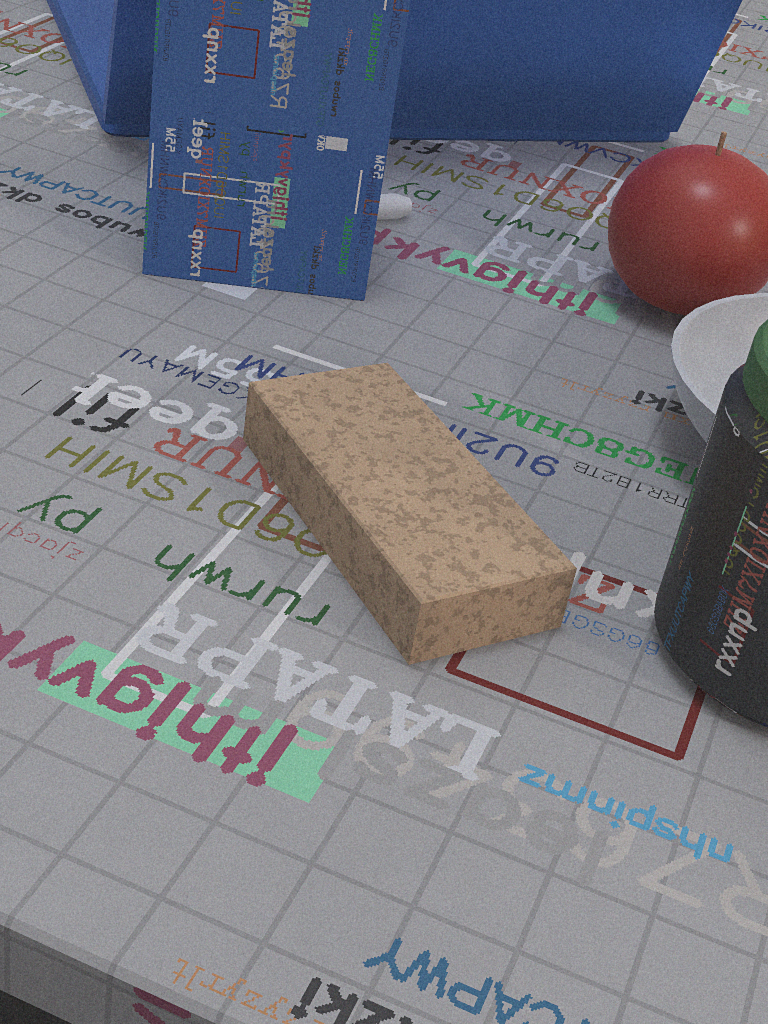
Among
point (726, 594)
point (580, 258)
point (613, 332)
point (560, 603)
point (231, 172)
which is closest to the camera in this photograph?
point (726, 594)

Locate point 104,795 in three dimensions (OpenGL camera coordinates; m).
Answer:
(-0.075, -0.076, -0.392)

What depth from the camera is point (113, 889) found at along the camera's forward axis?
0.367 m

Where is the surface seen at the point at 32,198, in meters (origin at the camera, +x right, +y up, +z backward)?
(-0.162, 0.144, -0.676)

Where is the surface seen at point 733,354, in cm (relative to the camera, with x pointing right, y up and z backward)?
(14.5, 6.5, -60.9)

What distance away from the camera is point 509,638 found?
1.531ft

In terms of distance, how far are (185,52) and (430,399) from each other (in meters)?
0.166

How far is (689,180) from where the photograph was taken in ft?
2.066

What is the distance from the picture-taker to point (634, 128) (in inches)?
32.98

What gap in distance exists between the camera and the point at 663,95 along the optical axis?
0.822 m

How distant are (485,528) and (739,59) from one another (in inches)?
25.86

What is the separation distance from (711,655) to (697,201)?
0.254m

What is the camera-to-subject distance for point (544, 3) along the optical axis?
747 millimetres

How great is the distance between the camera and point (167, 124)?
23.29 inches

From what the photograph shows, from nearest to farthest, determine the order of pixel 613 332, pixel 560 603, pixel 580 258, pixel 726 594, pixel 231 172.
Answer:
pixel 726 594 → pixel 560 603 → pixel 231 172 → pixel 613 332 → pixel 580 258

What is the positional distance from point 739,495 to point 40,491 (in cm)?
23.1

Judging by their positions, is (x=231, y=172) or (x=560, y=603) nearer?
(x=560, y=603)

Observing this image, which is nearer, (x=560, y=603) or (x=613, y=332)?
(x=560, y=603)

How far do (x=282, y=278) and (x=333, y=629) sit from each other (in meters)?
0.223

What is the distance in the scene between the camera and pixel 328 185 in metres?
0.608

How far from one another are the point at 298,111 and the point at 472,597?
24.3cm

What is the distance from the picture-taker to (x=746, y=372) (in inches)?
16.77

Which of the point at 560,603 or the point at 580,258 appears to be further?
the point at 580,258
